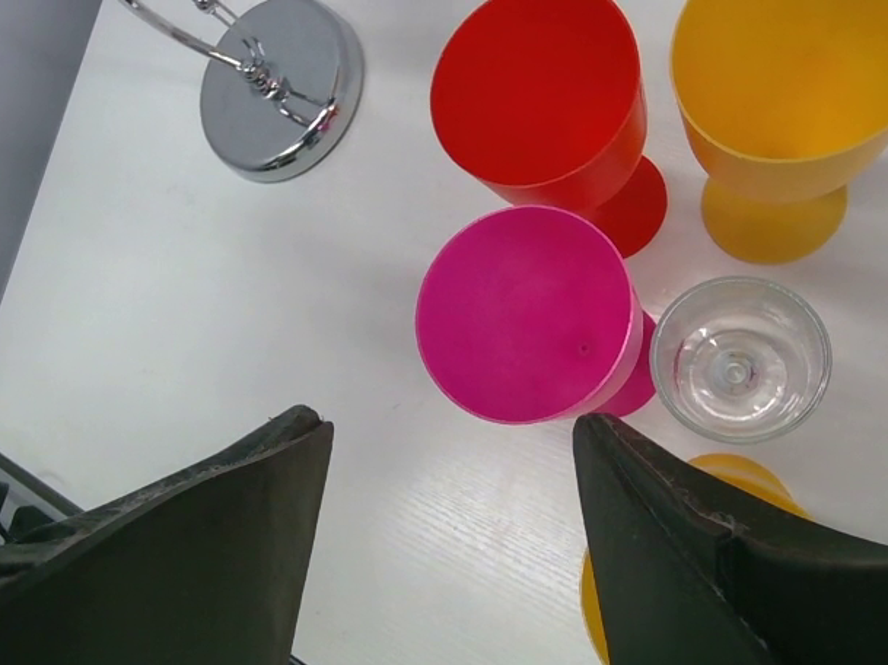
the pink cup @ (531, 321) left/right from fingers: 3.6 cm right
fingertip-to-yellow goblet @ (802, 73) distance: 21.6 cm
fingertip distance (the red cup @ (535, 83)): 17.7 cm
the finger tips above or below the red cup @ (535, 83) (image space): below
